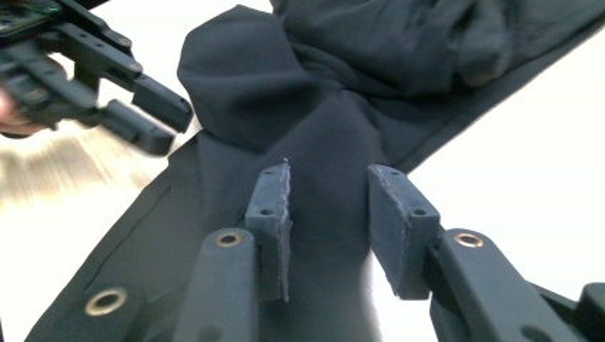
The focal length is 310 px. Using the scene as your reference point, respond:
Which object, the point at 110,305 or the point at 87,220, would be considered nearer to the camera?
the point at 110,305

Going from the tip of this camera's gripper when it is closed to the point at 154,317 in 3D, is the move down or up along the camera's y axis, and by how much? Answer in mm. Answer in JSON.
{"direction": "down", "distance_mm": 20}

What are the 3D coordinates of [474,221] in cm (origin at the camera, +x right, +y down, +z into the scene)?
(9.2, 2.7, 16.4)

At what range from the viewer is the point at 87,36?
19.0 centimetres

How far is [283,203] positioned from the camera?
0.270ft

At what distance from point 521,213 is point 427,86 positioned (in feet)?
0.300

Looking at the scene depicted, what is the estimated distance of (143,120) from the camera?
17.7 cm

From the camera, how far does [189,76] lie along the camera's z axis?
0.195m

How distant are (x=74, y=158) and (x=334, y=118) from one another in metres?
0.221

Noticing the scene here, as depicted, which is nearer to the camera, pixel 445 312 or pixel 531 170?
pixel 445 312

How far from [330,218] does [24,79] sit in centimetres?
17.0

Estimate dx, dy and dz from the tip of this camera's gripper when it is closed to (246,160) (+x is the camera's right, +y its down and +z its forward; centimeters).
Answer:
(-4.3, -1.3, 7.5)

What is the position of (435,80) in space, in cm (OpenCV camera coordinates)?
(8.4, -5.7, 19.4)

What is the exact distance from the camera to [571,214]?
6.20 inches

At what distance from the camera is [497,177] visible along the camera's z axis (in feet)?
0.582

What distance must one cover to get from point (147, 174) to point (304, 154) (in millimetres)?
132

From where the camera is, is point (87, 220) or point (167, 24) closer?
point (87, 220)

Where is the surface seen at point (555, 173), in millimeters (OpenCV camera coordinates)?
(142, 1, 172)

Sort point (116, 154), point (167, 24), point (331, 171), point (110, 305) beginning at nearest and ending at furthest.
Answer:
1. point (110, 305)
2. point (331, 171)
3. point (116, 154)
4. point (167, 24)

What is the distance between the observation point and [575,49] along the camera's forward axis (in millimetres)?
228

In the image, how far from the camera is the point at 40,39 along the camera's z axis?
179 mm

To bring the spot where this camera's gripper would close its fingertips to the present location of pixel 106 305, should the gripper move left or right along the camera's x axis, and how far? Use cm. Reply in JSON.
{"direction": "left", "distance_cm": 4.3}

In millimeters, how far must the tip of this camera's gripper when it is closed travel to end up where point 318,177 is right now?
47

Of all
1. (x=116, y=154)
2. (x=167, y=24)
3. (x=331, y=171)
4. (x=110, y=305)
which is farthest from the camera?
(x=167, y=24)

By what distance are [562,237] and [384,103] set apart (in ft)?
0.417

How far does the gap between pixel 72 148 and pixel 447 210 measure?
0.296m

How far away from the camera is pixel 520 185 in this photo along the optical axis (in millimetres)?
172
